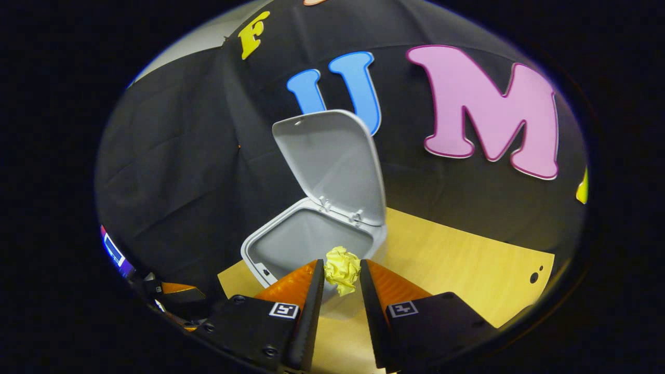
Behind the open lid at (333,161), at a greater camera distance, sits the spot at pixel (275,102), by 24.5 cm.
From where the picture was taken, the yellow crumpled paper at (341,269) is about 12.6 cm away.
In this photo, of the spot at pixel (437,164) and the spot at pixel (261,244), the more distant one is the spot at pixel (437,164).
With the spot at pixel (460,110) set to zero depth, the spot at pixel (245,92) sits at 20.5 cm.
The spot at pixel (397,202) has a depth from the camera of 54.3 cm.
Relative to the camera, the spot at pixel (422,164) sits at a depth of 36.9 cm.
